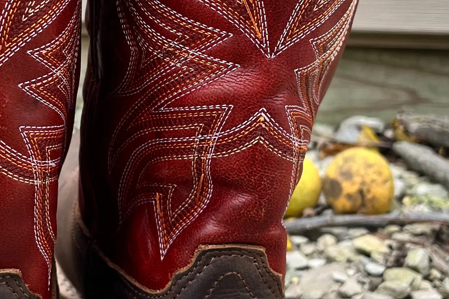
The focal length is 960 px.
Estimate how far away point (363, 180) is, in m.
0.587
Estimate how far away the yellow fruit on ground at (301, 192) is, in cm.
58.8
